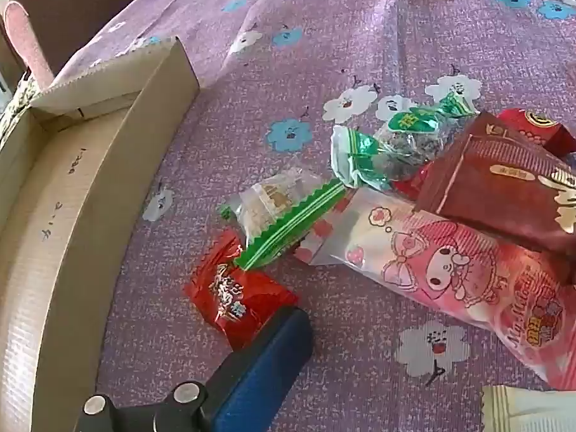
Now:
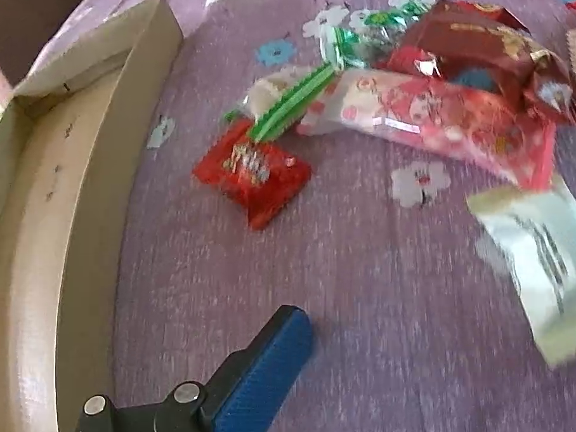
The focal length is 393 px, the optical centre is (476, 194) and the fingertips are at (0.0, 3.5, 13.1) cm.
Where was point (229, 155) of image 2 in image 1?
[214, 274]
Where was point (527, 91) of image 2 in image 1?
out of view
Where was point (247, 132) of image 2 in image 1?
[236, 251]
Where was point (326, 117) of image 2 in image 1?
[329, 249]
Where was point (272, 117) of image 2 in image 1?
[264, 244]
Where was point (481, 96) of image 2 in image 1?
[518, 256]
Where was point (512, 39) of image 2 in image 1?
[568, 196]
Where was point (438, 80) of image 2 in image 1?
[469, 228]
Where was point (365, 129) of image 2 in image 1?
[372, 277]
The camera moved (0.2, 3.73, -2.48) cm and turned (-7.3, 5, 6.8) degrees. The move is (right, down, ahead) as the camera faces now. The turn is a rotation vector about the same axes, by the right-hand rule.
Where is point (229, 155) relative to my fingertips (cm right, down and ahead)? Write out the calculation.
Match in image 1: (214, 274)
Lens distortion: too large to triangulate
Depth by eye ≈ 12.7 cm
Right of the camera ≈ -9.3 cm
Down from the camera ≈ -1.5 cm
Offset = (right, down, depth) - fingertips = (-9.3, -1.5, 12.7) - (0.0, 3.5, 13.1) = (-9.3, -5.0, -0.4) cm
Would closing now pinch that exact spot? no
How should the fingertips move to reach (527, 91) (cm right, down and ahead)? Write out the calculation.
Match in image 1: out of view, so can't triangulate
Depth by eye ≈ 12.3 cm
Right of the camera = (x - centre x) × depth / focal length = (527 - 476) × 12.3 / 393 = 1.6 cm
Down from the camera = (y - centre y) × depth / focal length = (91 - 194) × 12.3 / 393 = -3.2 cm
Offset = (right, down, depth) - fingertips = (1.6, -3.2, 12.3) - (0.0, 3.5, 13.1) = (1.6, -6.7, -0.8) cm
Would closing now pinch that exact spot? no
